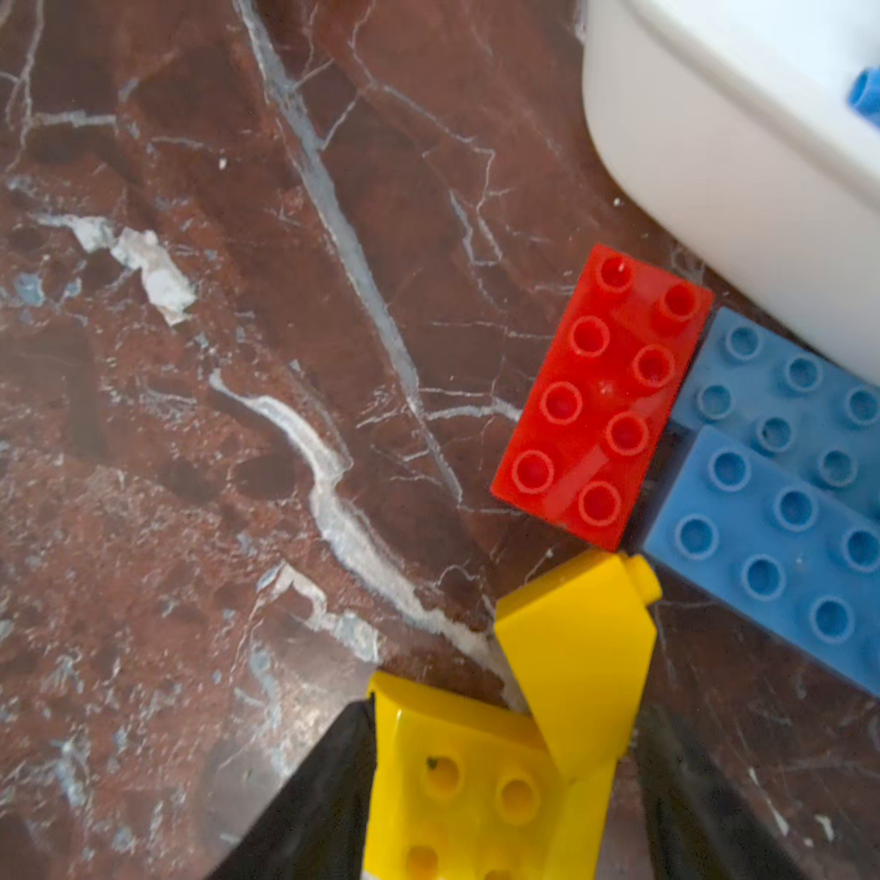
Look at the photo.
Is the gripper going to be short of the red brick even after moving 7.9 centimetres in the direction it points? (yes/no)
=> no
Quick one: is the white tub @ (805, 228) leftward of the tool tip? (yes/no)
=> no
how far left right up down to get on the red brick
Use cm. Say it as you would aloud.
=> right three centimetres and up four centimetres
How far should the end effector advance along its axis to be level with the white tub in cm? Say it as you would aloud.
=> five centimetres
